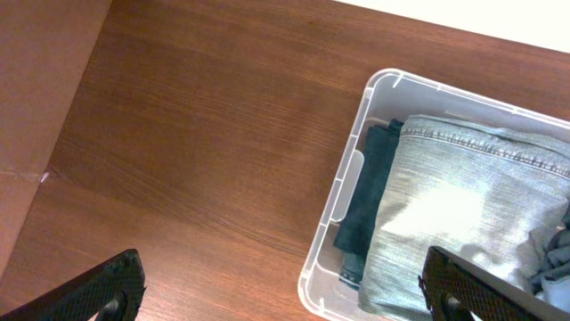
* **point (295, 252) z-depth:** 43.8 centimetres
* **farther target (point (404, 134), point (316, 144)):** point (316, 144)
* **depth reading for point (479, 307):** 6.9 centimetres
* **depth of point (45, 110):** 46.7 centimetres
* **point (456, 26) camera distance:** 46.1 centimetres
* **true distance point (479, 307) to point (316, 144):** 39.3 centimetres
